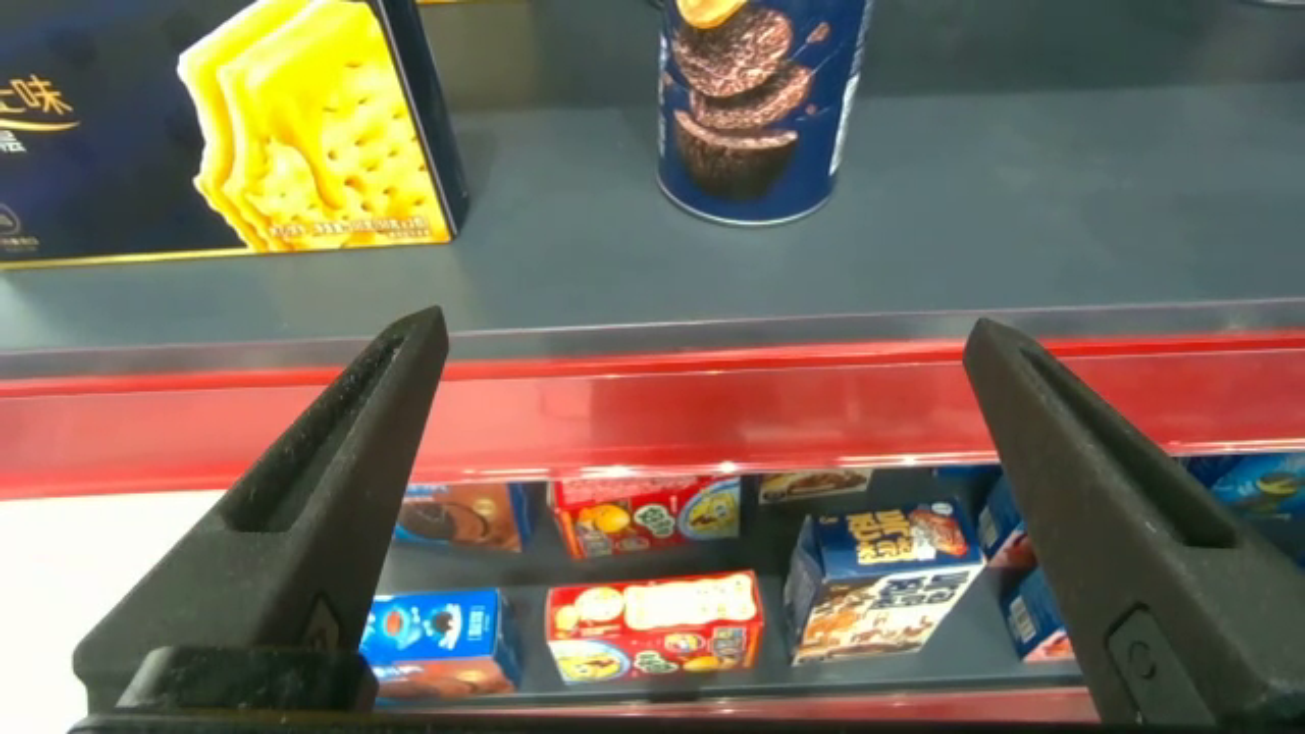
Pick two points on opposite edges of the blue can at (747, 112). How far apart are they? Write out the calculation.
True size ≈ 6.2 cm
Endpoints: (661, 112), (849, 112)
Size in the image = 849 - 661 = 188 px
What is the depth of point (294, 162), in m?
0.21
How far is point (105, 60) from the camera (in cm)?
18.9
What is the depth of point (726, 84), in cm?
20.5
